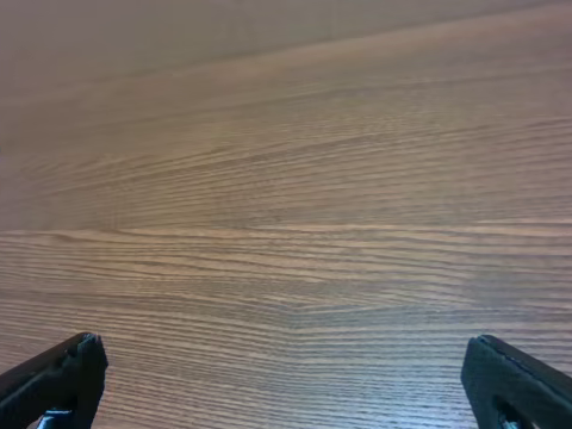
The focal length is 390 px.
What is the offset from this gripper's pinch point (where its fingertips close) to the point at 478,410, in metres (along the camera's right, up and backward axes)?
(0.045, -0.011, 0.006)

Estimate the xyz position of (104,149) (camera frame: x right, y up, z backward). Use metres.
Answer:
(-0.239, 0.085, -0.504)

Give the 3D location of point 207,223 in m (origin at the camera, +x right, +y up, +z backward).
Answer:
(-0.070, -0.008, -0.349)

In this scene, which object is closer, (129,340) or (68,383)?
(68,383)

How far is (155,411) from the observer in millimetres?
237

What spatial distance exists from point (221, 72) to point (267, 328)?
0.454 m

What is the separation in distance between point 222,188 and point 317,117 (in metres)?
0.138

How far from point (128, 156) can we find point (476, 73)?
0.412 meters

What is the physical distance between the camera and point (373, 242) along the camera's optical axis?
28.9 cm

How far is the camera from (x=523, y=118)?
346 mm

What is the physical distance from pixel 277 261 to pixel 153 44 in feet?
1.684

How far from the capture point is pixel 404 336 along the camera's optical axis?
23.3 centimetres

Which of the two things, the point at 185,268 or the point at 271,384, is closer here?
the point at 271,384

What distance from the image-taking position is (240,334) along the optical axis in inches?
10.30

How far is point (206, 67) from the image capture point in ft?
2.030

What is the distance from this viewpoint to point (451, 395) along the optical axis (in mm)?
205

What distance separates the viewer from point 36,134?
1.959 feet

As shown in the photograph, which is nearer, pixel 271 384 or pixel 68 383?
pixel 68 383

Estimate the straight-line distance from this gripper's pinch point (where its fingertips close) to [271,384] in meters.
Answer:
0.153

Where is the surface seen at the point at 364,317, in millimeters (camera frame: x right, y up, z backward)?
(50, -66, -248)

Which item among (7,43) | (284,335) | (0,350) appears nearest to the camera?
(284,335)

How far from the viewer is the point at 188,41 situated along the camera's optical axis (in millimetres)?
622

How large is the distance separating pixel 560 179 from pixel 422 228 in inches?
4.35

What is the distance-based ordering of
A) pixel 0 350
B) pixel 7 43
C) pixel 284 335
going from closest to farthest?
pixel 284 335
pixel 0 350
pixel 7 43

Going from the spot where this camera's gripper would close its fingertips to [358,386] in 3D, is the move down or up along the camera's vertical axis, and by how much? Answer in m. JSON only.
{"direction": "down", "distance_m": 0.063}

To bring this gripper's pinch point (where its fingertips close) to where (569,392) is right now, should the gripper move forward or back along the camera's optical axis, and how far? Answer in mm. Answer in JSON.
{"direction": "back", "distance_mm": 31}

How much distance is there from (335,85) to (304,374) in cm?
35.5
